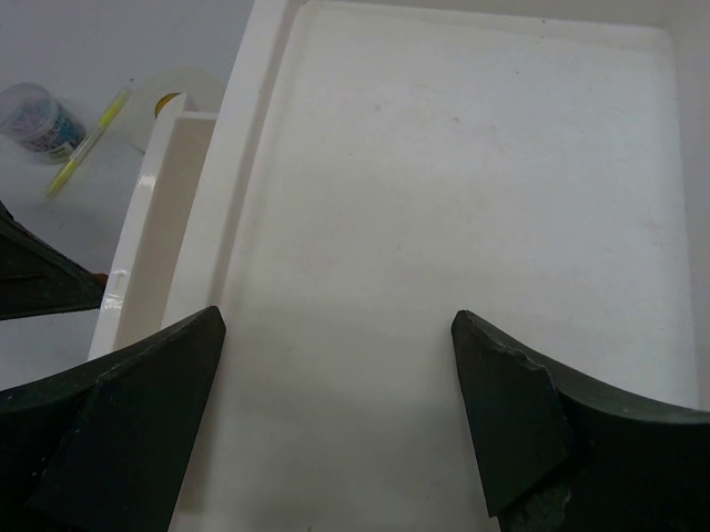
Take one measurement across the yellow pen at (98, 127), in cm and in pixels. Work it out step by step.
True size ≈ 14.4 cm
Edges: (47, 196), (128, 88)
Apparent size = √((128 - 47)² + (196 - 88)²) = 135 px
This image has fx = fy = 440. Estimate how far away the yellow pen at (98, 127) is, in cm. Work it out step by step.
Depth = focal length · true size / apparent size = 440 · 14.4 / 135 = 46.9 cm
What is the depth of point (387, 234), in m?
0.159
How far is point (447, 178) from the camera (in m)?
0.164
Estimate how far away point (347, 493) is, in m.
0.135
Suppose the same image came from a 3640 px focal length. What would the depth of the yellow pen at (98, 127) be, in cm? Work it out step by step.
Depth = focal length · true size / apparent size = 3640 · 14.4 / 135 = 388.3 cm
